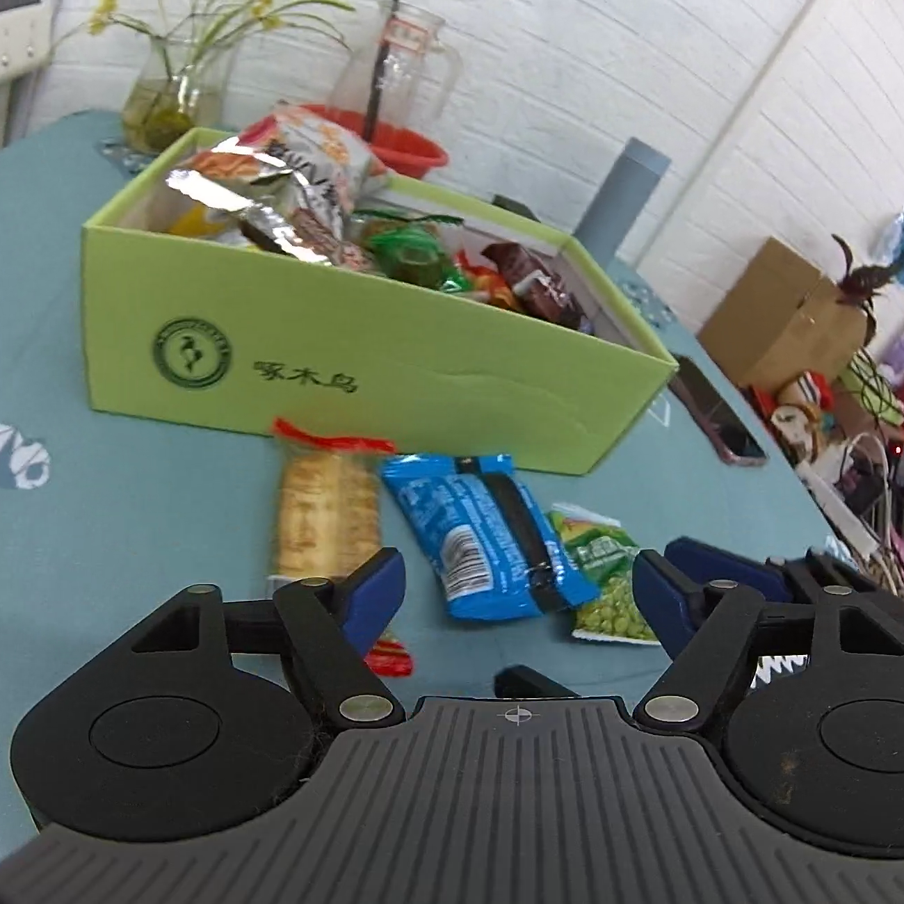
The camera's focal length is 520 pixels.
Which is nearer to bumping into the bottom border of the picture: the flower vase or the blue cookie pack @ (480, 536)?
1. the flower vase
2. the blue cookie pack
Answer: 2.
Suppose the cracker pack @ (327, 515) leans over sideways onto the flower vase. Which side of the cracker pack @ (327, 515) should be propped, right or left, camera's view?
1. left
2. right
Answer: 1.
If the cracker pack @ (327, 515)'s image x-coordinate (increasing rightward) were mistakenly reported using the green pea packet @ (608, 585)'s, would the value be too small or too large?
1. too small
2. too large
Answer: 2.
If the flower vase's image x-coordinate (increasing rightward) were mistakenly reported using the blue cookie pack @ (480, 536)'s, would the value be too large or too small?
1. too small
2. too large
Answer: 2.
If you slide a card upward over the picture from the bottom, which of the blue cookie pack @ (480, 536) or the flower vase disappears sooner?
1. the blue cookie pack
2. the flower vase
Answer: 1.
